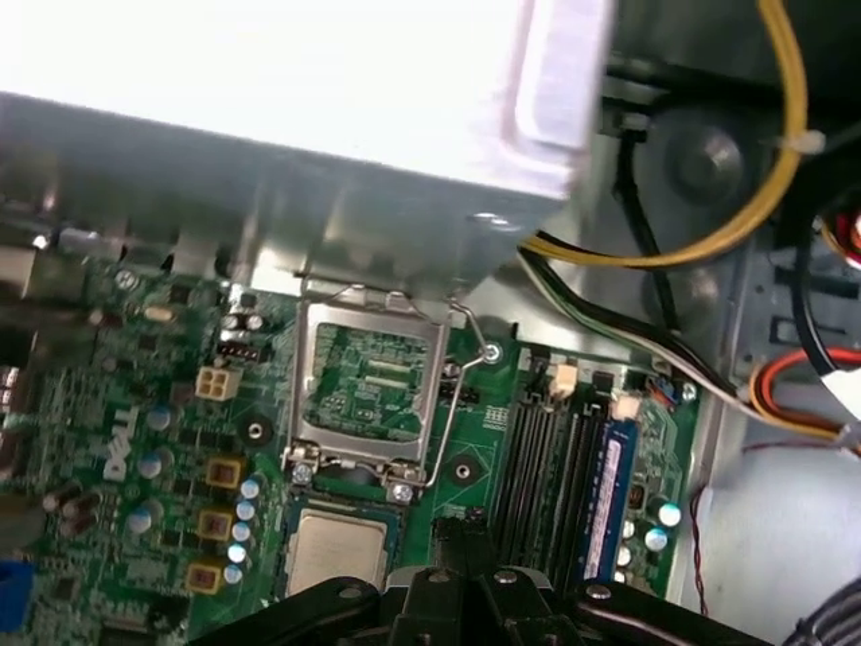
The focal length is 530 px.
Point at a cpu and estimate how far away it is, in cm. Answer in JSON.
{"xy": [337, 552], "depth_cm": 18.3}
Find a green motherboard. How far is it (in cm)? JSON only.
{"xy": [133, 443], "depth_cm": 18.9}
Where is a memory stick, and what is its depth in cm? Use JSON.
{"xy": [606, 491], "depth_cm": 17.2}
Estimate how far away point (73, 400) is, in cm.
18.9
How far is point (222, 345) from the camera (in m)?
0.181
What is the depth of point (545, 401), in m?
0.177
